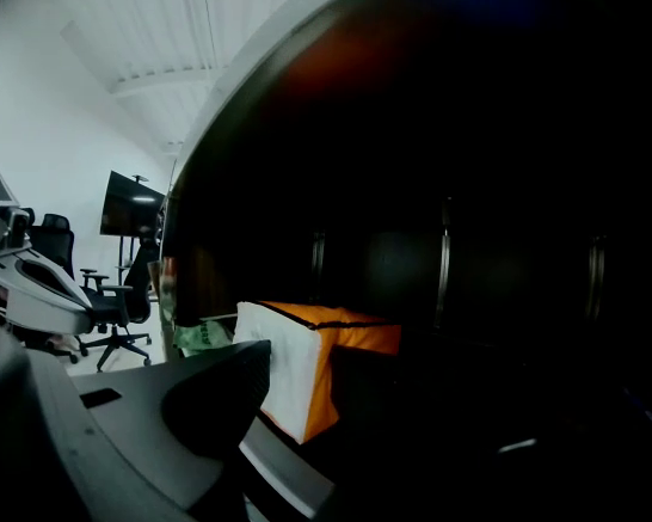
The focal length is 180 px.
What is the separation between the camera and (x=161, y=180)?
2399 mm

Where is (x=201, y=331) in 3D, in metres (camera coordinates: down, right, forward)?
(0.117, -0.201, 0.242)

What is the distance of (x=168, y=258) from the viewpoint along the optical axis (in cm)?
25.1

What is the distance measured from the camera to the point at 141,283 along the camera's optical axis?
0.97 metres

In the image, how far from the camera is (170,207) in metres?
0.24

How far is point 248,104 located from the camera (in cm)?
7.5

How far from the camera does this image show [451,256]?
1.227ft

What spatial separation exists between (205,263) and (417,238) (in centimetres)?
48.0

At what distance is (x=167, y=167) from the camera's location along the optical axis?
8.172 feet

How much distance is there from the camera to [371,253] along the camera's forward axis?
49.4cm

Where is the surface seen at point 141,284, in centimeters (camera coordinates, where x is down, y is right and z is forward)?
(19.3, -139.8, 96.2)

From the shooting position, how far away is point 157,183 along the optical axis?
2.30 m

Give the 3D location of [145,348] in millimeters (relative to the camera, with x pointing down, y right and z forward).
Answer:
(755, -1490, 986)

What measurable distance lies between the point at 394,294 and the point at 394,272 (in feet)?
0.18
